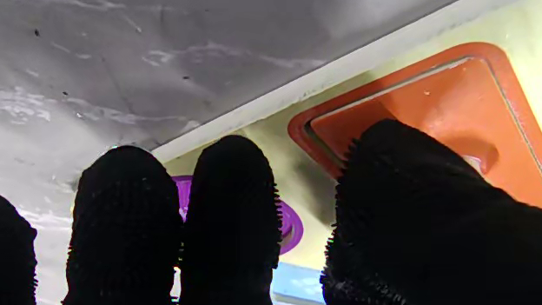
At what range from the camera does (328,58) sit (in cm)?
8.7

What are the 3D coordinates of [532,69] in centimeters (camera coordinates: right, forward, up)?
(4.1, 8.5, 1.3)

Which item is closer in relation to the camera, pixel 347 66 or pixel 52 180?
pixel 347 66

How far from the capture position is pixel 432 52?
0.083m

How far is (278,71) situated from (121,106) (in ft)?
0.114

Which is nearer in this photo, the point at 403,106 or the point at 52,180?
the point at 403,106

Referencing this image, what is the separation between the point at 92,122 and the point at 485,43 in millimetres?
77

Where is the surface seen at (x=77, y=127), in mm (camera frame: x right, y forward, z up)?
(-45, 107, 6)

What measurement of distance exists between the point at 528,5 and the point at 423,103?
0.022 m

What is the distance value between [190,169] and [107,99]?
2.6cm

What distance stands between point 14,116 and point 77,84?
23mm

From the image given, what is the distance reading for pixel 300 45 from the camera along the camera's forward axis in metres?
0.086

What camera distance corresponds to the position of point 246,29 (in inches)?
3.27

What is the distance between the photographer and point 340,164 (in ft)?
0.358

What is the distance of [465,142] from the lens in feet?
0.329

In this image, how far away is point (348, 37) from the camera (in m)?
0.084

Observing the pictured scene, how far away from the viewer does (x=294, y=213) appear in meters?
0.129

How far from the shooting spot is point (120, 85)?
0.095 metres

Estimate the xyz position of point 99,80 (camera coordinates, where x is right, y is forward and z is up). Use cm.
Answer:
(-3.5, 9.4, 1.4)

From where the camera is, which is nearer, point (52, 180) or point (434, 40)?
point (434, 40)
